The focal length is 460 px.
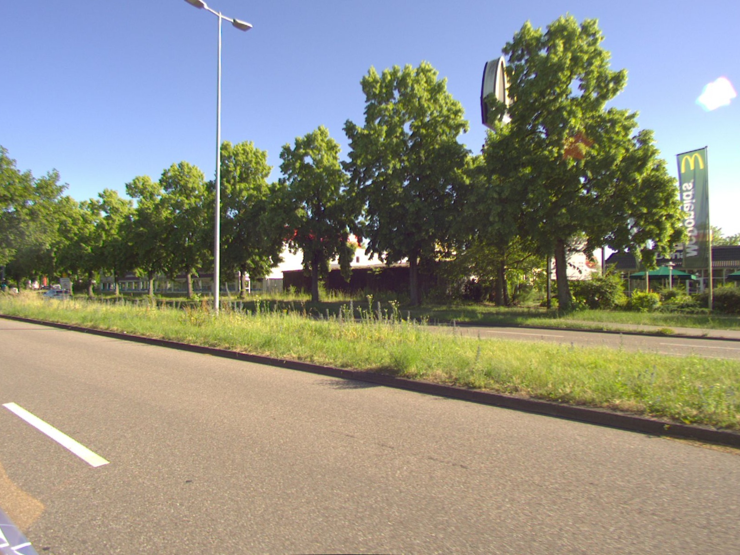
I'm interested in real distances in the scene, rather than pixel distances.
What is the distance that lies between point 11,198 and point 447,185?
28.3m

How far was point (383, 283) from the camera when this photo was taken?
4442cm

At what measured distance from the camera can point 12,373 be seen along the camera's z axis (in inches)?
317

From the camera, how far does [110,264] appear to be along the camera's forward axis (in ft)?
185

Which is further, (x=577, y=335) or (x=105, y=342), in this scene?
(x=577, y=335)

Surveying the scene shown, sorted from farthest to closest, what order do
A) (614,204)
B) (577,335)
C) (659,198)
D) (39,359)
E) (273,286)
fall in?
(273,286) > (614,204) > (659,198) > (577,335) > (39,359)

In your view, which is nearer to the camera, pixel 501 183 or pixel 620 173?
pixel 620 173

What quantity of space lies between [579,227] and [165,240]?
44.8 m

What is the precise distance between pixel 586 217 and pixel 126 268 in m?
50.5

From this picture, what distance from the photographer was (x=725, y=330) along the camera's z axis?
19194 mm

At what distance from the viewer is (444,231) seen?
27.9 m

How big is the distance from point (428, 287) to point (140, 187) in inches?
1533

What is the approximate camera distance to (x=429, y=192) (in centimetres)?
3032

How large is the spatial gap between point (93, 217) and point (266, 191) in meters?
35.2

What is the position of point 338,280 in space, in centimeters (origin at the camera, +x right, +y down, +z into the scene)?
(-335, 35, 4825)

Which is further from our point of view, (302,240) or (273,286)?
(273,286)

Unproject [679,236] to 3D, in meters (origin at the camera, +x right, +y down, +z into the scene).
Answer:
(15.48, -2.01, 23.85)

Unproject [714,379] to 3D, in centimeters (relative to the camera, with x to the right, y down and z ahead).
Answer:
(438, 126, 609)

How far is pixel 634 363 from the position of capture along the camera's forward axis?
7330mm

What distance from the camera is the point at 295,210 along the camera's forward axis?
129ft

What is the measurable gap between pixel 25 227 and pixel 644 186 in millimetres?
37018

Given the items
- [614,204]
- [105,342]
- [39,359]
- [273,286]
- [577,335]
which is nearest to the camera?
[39,359]

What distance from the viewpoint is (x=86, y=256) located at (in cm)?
6029
